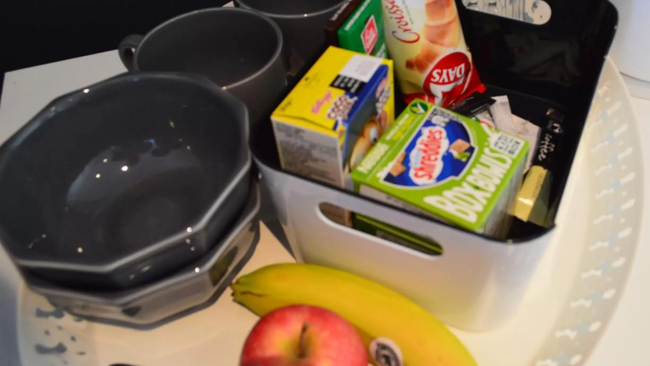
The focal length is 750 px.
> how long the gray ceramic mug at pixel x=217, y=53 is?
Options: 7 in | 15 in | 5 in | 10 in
5 in
